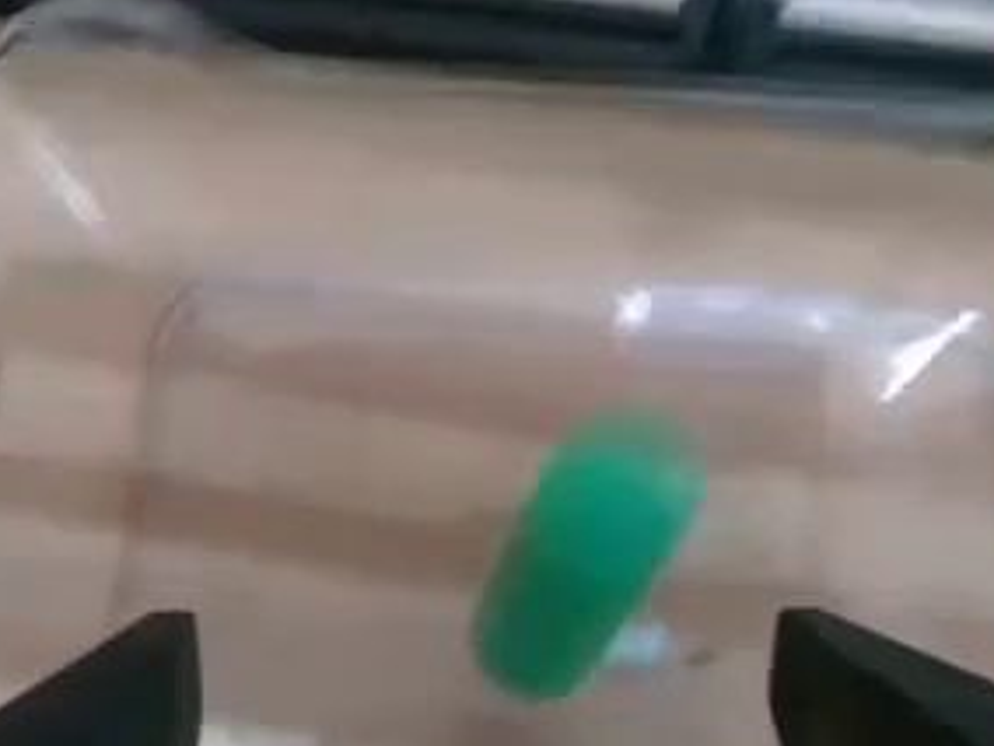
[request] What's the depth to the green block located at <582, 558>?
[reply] Somewhere near 268 mm.
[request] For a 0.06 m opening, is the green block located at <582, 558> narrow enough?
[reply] yes
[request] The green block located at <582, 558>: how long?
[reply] around 80 mm
